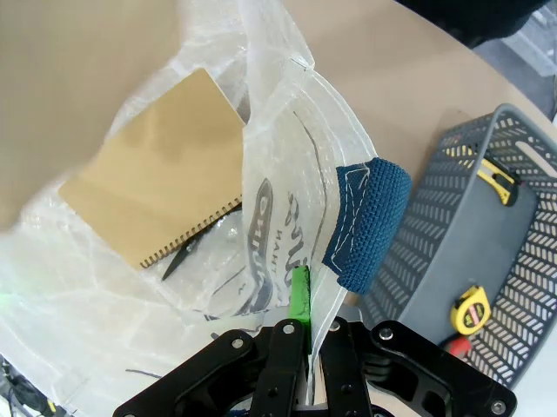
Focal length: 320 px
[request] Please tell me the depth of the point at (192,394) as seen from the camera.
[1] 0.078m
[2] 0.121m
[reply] [1] 0.078m
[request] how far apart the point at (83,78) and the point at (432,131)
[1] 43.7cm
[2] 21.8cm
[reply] [1] 43.7cm
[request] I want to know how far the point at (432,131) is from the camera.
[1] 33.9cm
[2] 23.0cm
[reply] [1] 33.9cm
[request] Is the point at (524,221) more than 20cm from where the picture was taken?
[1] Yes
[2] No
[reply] [1] Yes
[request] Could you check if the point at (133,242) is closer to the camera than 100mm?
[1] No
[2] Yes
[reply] [1] No
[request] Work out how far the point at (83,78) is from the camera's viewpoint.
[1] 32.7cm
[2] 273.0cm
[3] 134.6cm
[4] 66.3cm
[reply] [1] 32.7cm
